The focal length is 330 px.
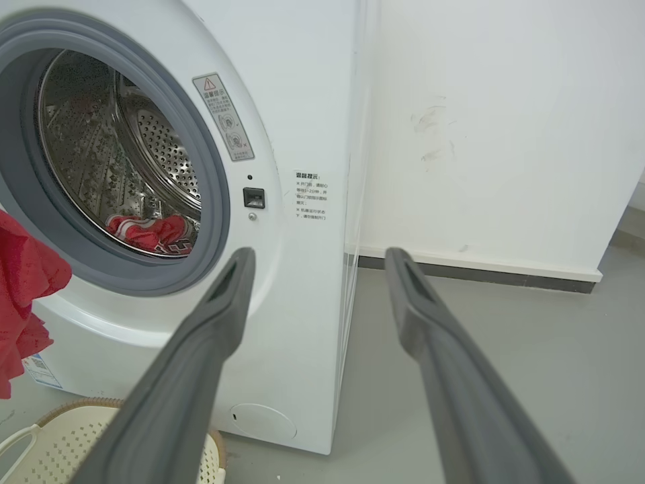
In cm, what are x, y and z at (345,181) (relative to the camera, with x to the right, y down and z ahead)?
(2.1, -5.6, 29.8)

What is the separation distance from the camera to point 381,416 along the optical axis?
0.64 metres

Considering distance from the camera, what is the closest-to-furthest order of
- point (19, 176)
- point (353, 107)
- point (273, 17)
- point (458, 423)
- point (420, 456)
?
point (458, 423), point (273, 17), point (353, 107), point (19, 176), point (420, 456)

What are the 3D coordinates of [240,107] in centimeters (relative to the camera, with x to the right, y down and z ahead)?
(-7.6, -12.4, 29.8)

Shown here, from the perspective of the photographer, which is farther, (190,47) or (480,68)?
(480,68)

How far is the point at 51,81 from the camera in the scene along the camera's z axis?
43.2cm

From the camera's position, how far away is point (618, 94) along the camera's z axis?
69.9 centimetres

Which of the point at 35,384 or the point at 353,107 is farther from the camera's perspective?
the point at 35,384

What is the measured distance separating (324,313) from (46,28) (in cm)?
40.2

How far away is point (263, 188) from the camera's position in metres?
0.34

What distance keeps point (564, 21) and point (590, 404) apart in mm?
783

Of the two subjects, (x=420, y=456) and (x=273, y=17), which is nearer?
(x=273, y=17)

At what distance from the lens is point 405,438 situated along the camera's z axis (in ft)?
1.98

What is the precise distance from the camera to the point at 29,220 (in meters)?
0.43

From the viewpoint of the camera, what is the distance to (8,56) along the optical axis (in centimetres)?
31.4

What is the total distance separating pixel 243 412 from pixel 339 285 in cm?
32.0

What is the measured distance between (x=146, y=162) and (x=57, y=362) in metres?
0.47

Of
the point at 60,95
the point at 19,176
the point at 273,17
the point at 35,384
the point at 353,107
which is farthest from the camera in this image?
the point at 35,384

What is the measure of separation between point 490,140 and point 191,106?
0.73 metres

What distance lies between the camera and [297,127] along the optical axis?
0.28 metres

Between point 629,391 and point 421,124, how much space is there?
743 millimetres

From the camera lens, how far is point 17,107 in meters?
0.40

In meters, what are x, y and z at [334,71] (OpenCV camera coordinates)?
(0.009, -0.133, 0.254)
